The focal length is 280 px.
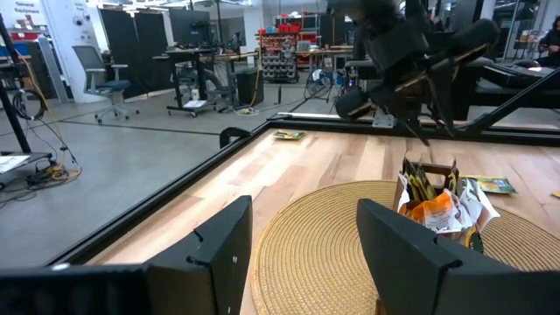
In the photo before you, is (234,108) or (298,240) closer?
(298,240)

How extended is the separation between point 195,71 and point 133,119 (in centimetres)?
112.5

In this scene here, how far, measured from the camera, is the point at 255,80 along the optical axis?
13.375 ft

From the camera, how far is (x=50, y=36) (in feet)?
12.193

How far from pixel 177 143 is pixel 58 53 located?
2501 millimetres

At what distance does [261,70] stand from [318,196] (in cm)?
396.1

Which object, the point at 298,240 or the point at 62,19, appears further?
the point at 62,19

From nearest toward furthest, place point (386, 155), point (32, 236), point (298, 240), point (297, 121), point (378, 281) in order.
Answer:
1. point (378, 281)
2. point (298, 240)
3. point (386, 155)
4. point (297, 121)
5. point (32, 236)

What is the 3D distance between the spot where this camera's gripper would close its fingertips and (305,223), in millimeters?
279

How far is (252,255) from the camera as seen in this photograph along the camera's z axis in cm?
32.9

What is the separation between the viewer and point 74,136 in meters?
3.235

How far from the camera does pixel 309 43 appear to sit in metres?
4.516

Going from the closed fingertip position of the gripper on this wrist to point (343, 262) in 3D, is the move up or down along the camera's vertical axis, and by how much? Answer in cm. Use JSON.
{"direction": "down", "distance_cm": 9.5}

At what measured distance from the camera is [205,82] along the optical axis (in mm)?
4100

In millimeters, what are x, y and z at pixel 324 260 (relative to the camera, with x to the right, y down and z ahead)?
(47, 113, 319)

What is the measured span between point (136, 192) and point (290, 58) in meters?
3.425

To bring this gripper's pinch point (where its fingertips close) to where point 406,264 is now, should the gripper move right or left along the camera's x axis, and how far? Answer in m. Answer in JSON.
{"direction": "right", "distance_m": 0.022}

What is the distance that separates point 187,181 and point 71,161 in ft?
9.102

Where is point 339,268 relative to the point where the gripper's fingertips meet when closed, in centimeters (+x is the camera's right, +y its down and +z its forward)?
(5.1, 9.9, 19.8)

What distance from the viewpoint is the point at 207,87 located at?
4346 mm

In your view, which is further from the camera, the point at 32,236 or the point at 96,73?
the point at 96,73

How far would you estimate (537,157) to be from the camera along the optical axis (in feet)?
1.769

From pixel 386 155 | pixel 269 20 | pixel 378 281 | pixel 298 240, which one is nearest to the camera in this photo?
pixel 378 281

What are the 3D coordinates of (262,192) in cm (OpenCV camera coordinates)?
(-3.3, 5.3, 47.1)

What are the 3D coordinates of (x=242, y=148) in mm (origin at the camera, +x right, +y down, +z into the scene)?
(-91, -26, 649)

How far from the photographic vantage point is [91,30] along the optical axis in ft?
12.849

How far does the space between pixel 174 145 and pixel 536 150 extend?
9.191ft
